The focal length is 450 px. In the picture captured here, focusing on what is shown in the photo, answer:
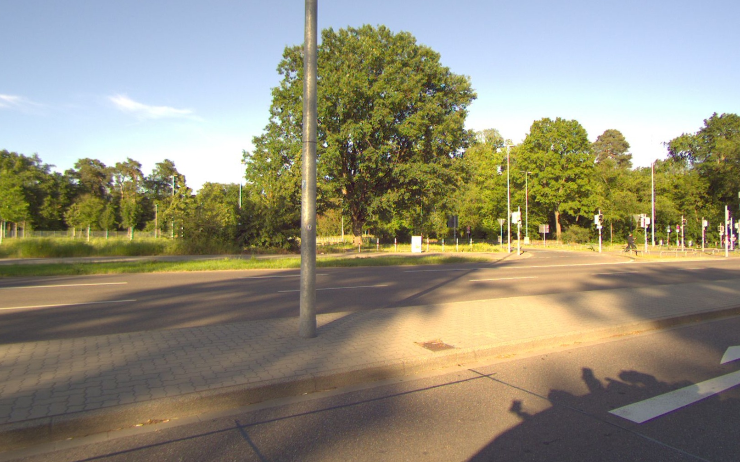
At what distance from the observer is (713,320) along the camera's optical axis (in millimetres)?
7552

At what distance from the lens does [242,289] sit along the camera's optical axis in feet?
32.6

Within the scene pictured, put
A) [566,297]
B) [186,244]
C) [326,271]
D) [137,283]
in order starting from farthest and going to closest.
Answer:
[186,244]
[326,271]
[137,283]
[566,297]

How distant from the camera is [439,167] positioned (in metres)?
37.7

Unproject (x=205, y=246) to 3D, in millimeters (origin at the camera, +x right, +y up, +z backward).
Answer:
(-9073, -828, -24569)

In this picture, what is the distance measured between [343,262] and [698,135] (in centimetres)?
8708

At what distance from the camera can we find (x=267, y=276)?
12.7 meters

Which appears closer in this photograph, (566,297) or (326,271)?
(566,297)

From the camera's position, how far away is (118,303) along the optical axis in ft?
26.0

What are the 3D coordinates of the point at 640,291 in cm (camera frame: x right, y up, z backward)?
(578, -123, -990)

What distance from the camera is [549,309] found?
742 cm

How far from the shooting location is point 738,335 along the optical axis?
664 cm

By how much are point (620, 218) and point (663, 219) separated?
6.20 metres

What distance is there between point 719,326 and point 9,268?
694 inches

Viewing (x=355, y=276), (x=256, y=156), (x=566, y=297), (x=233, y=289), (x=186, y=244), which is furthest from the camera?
(x=256, y=156)

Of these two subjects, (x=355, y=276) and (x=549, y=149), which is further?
(x=549, y=149)

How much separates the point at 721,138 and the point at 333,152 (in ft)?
211

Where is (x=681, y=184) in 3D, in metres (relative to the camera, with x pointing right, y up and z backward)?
(49.42, 7.17, -73.58)

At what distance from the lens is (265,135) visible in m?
44.3

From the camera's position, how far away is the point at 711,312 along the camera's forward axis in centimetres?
832

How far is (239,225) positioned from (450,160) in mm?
20476

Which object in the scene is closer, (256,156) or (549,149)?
(256,156)

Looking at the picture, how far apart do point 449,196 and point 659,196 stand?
50370 millimetres
